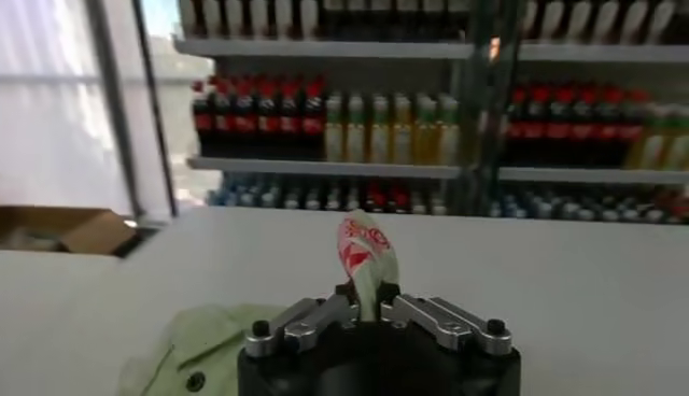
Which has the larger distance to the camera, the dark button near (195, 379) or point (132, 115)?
point (132, 115)

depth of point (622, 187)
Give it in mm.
1300

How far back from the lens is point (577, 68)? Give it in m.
1.27

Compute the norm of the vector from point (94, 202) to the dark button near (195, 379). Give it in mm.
2098

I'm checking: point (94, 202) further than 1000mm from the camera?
yes

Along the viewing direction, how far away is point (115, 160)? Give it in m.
1.85

